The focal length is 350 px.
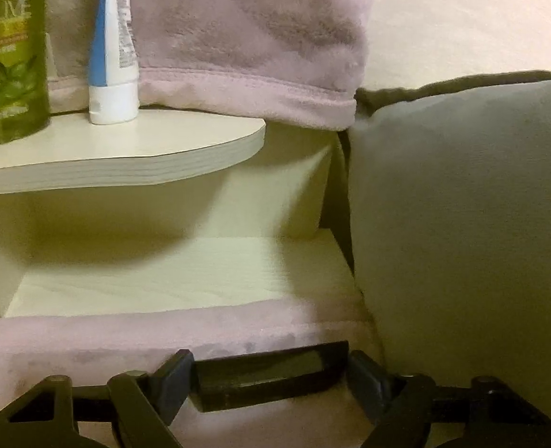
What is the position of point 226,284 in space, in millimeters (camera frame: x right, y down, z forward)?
(-31, 38, 223)

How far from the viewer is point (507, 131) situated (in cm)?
11.0

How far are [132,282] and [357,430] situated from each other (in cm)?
16.0

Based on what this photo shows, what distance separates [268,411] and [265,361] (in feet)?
0.076

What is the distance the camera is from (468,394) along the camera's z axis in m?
0.073

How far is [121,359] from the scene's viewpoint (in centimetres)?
15.4

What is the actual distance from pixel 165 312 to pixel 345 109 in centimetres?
16.2

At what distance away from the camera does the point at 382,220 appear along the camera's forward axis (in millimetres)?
174

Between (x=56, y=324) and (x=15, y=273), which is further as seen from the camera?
(x=15, y=273)

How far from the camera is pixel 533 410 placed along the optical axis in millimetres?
63

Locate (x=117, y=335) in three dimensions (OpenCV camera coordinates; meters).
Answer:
(-0.083, 0.056, 0.167)

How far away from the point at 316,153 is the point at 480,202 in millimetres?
142

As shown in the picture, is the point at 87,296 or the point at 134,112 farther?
the point at 87,296

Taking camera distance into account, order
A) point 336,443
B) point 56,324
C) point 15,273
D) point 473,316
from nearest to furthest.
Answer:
1. point 473,316
2. point 336,443
3. point 56,324
4. point 15,273

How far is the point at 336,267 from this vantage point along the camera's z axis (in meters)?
0.247

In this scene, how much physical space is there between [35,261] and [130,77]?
0.150m

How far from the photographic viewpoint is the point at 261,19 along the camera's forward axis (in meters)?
0.178

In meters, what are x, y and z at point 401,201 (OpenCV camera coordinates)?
(0.059, -0.011, 0.159)

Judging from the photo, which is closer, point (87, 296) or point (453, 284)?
point (453, 284)

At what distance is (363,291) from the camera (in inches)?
7.51

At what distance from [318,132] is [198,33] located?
10.3cm

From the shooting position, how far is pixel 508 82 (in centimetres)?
13.1

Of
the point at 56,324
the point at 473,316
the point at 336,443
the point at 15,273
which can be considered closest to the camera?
the point at 473,316
